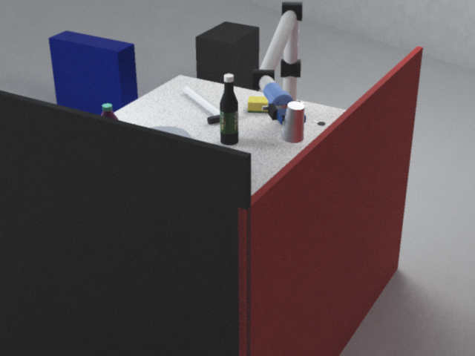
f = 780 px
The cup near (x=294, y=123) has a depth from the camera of 2.18 m.
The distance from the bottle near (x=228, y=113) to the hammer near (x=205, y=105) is 0.31 m.
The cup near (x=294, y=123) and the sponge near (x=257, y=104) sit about 0.59 m from each other.
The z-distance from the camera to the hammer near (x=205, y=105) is 2.78 m.
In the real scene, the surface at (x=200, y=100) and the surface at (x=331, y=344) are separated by 0.99 m, point to point.
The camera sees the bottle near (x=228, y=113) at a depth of 2.48 m.
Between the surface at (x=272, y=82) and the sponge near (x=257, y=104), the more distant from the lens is the sponge near (x=257, y=104).
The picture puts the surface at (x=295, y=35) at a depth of 2.58 m.
